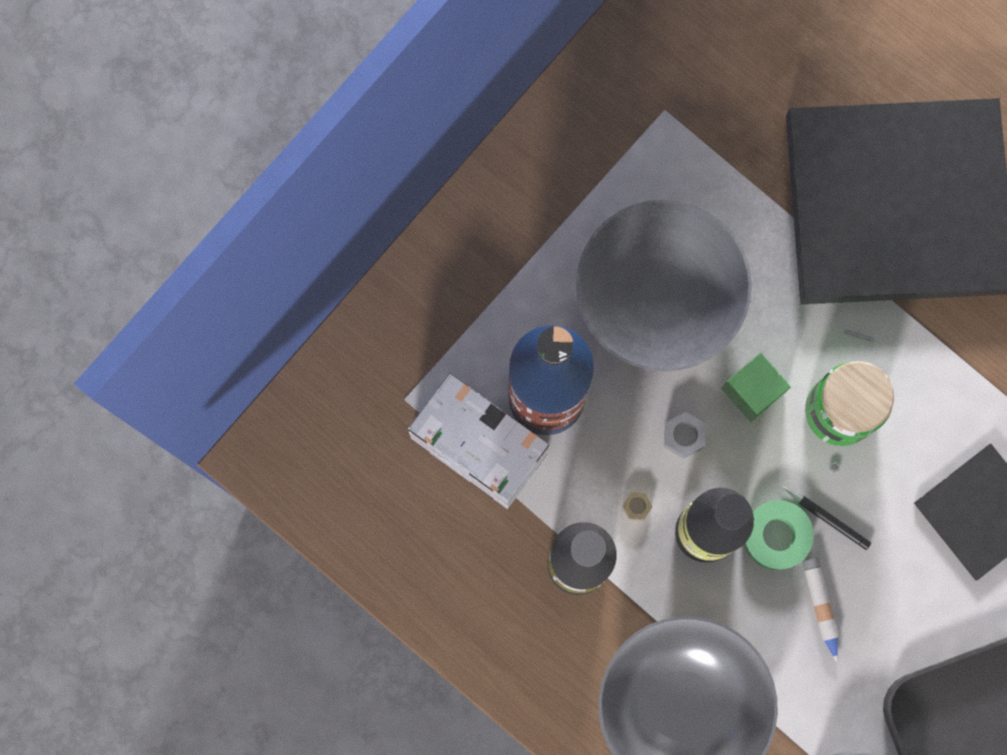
How far off is the point at x=995, y=654 from whoever took this picture?
[A] 1.84 metres
[B] 1.07 metres
A

If I'm looking through this camera, how far away is the nut at x=691, y=423?
[A] 1.07 metres
[B] 1.86 metres
B

the depth at the bottle at x=550, y=379?
[A] 1.65 metres
[B] 0.56 metres
[C] 0.96 metres
[D] 0.33 metres
A

